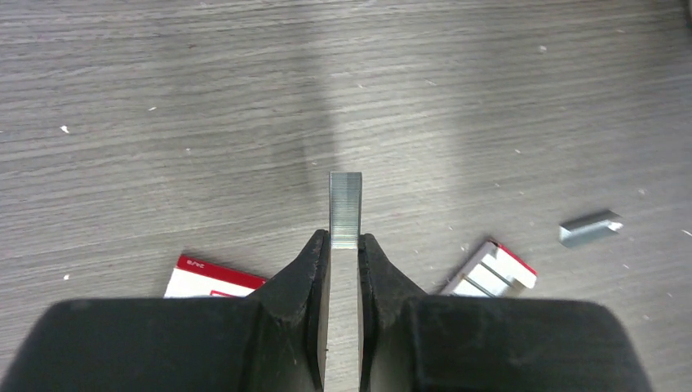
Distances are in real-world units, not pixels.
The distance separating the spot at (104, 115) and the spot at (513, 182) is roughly 0.207m.
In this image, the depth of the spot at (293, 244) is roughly 0.187m.
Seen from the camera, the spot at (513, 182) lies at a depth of 0.200m.
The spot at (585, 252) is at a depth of 0.231m.
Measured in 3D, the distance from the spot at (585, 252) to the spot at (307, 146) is 0.197m.
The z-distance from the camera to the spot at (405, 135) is 0.178m.
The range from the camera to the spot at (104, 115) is 0.149m.
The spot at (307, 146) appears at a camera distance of 0.170m.
